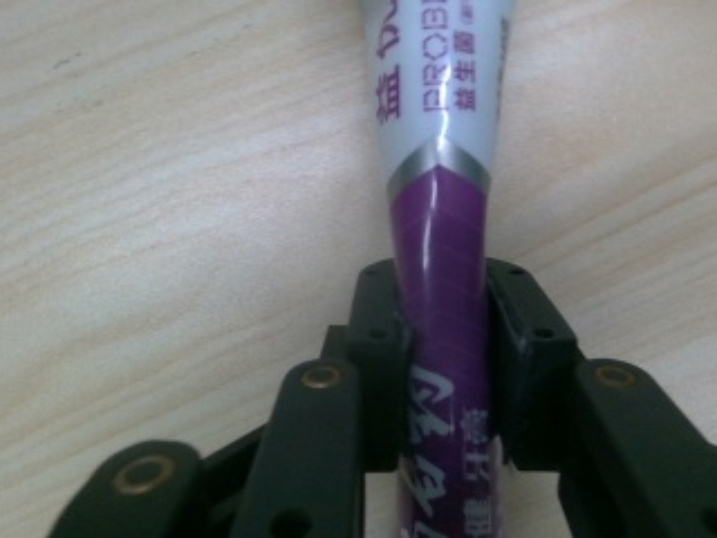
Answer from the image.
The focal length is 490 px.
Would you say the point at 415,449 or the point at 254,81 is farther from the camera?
point at 254,81
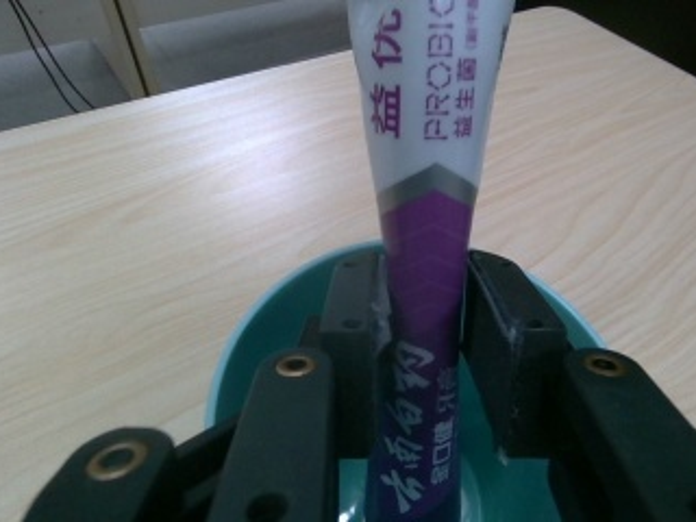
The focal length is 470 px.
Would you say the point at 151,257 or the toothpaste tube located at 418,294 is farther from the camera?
point at 151,257
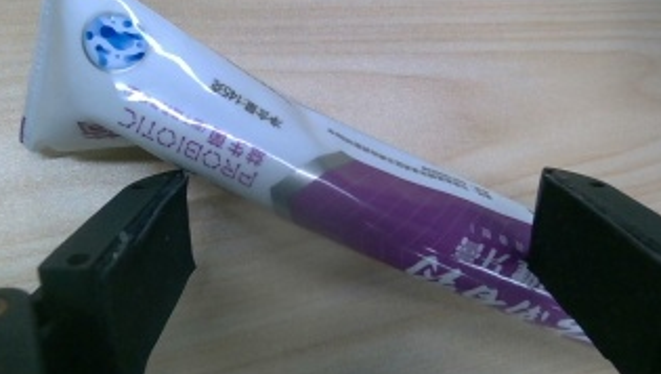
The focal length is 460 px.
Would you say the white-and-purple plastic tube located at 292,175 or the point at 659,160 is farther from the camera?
point at 659,160
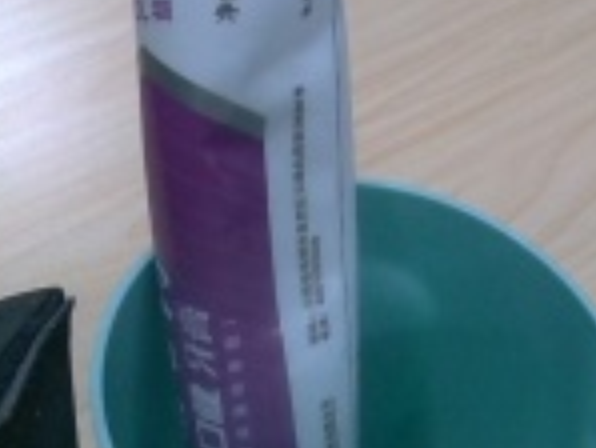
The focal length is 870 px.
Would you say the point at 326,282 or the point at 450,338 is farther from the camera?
point at 450,338
